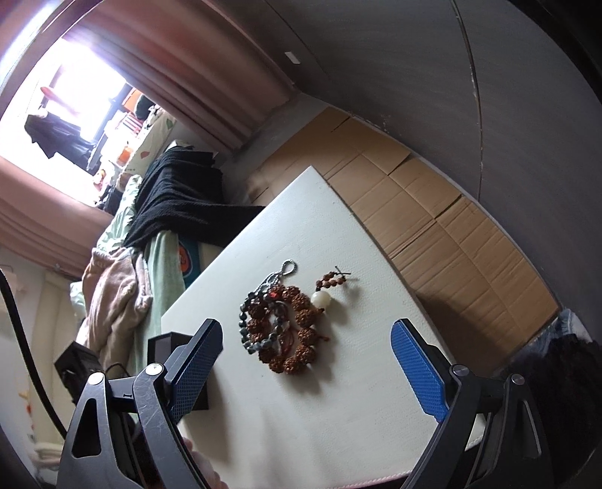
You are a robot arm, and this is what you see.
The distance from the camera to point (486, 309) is 441 millimeters.
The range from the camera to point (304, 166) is 1018 millimeters.
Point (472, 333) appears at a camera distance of 445 millimeters.
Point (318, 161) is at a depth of 977 millimeters.
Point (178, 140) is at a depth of 1244 millimeters.
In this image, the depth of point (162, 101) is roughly 950 millimeters.
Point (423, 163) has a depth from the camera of 673 millimeters.
